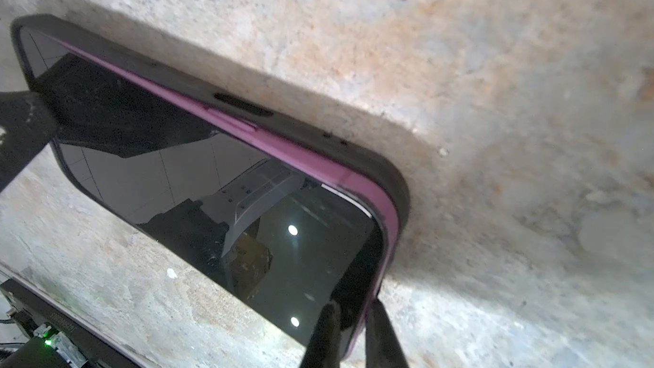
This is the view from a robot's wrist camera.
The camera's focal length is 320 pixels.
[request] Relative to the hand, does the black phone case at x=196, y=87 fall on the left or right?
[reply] left
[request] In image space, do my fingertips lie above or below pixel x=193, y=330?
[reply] Above
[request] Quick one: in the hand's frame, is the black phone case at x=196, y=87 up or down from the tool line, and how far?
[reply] Up 5.7 cm
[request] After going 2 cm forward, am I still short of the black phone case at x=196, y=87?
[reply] Yes
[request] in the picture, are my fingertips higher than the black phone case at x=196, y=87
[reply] No
